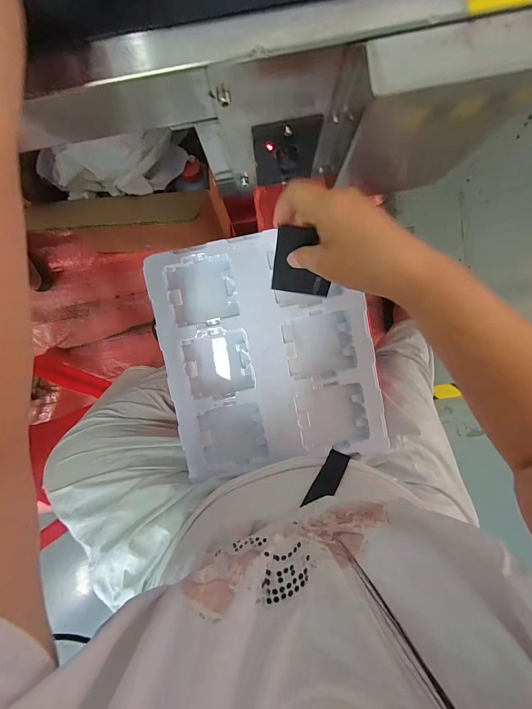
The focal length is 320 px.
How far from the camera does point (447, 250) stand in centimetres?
97.6

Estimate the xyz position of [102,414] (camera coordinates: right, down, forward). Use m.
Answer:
(-0.262, 0.096, 0.508)

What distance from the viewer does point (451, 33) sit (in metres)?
0.191

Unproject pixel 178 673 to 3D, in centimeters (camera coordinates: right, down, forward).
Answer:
(-4.1, 14.8, 14.7)

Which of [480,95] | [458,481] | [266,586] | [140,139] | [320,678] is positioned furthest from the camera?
[480,95]

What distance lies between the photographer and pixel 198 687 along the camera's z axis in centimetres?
14.0

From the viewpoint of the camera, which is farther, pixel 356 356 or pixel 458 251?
pixel 458 251

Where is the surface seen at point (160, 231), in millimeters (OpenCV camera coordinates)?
(-287, -335, 864)

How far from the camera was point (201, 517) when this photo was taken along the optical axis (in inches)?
14.39

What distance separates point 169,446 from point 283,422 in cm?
20.6

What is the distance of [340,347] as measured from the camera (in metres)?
0.430

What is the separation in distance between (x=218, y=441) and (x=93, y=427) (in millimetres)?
205

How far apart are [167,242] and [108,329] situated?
348mm

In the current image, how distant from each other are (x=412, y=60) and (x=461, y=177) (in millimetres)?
921

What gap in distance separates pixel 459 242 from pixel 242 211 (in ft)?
2.730

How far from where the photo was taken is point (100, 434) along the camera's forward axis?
48.6 centimetres

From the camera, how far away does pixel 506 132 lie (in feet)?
2.954

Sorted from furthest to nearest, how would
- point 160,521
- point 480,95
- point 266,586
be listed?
point 480,95 → point 160,521 → point 266,586

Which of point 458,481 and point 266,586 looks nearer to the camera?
point 266,586

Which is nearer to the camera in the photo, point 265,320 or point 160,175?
point 265,320

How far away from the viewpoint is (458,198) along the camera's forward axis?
929 millimetres

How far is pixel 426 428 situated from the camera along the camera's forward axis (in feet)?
1.560

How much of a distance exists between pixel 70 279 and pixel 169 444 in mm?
694
